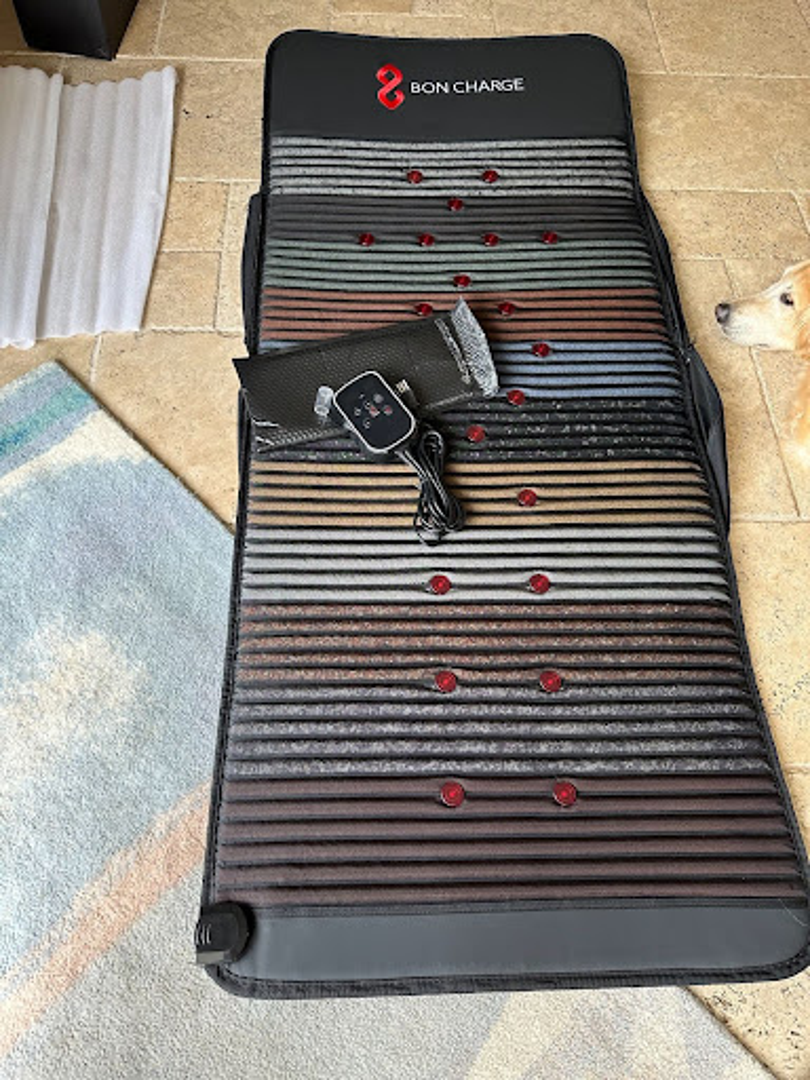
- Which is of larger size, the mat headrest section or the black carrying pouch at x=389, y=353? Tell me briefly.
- my pick is the mat headrest section
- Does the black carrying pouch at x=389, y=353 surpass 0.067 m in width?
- yes
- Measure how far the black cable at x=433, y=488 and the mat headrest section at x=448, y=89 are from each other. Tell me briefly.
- Straight line: 0.77 m.
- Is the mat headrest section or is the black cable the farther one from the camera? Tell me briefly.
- I'd go with the mat headrest section.
